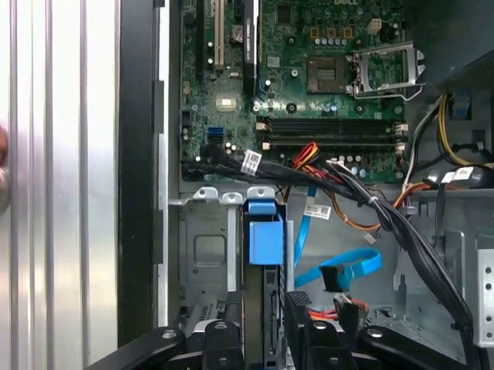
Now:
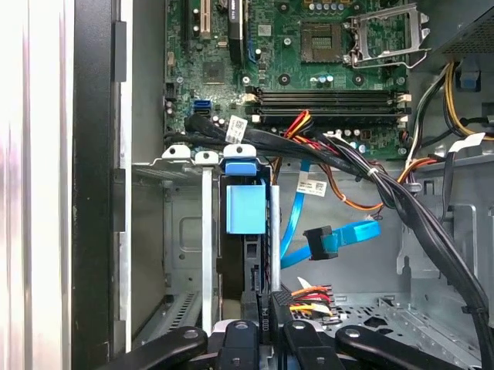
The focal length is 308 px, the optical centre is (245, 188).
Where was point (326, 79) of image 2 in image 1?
[330, 108]
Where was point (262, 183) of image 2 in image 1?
[279, 219]
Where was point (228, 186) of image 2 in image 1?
[251, 223]
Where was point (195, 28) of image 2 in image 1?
[210, 60]
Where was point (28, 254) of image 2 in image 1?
[50, 268]
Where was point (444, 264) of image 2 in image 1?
[436, 287]
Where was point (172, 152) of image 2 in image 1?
[202, 193]
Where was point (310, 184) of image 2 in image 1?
[316, 208]
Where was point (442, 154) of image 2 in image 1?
[435, 179]
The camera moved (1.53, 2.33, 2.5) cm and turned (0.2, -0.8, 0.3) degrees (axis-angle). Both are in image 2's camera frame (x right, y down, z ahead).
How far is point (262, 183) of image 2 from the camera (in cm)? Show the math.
Same point in image 1: (279, 219)
Lens distortion: small
Without the rotation = (279, 219) rotated by (-0.2, 0.8, -0.3) degrees = (284, 220)
Shift in y = 220 - 183 = 37 px
Pixels from centre = 220 - 188 = 32 px
Depth = (focal length * move down - pixels from centre * move ahead) / shift = (308 * 2.33 - 32 * 2.5) / 37 = (717.64 - 80) / 37 = 637.64 / 37 = 17.2 cm
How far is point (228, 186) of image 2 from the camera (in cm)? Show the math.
Same point in image 1: (251, 223)
Lens distortion: small
Without the rotation = (251, 223) rotated by (-0.2, 0.8, -0.3) degrees = (255, 224)
Shift in y = 224 - 186 = 38 px
Pixels from centre = 224 - 188 = 36 px
Depth = (focal length * move down - pixels from centre * move ahead) / shift = (308 * 2.33 - 36 * 2.5) / 38 = (717.64 - 90) / 38 = 627.64 / 38 = 16.5 cm
